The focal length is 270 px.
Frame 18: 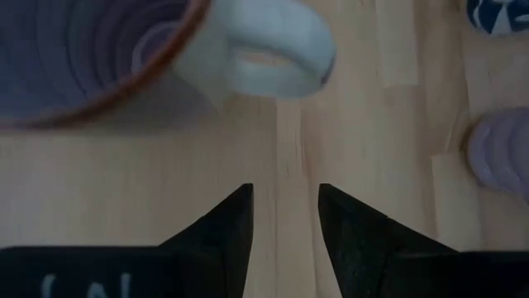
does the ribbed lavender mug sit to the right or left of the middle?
right
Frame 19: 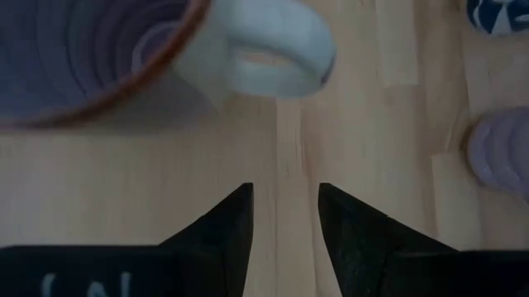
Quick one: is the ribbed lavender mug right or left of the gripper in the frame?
right
